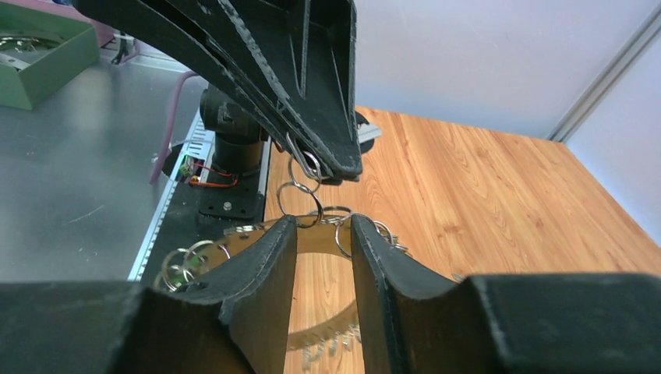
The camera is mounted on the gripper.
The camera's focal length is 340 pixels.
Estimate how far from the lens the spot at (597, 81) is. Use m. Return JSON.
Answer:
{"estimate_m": 0.751}
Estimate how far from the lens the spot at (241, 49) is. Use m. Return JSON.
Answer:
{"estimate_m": 0.120}
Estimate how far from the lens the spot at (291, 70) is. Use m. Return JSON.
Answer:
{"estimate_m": 0.133}
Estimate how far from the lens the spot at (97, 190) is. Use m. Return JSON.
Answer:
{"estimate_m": 0.409}
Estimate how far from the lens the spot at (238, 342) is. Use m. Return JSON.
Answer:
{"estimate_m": 0.058}
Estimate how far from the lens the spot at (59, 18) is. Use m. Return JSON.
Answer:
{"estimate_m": 0.568}
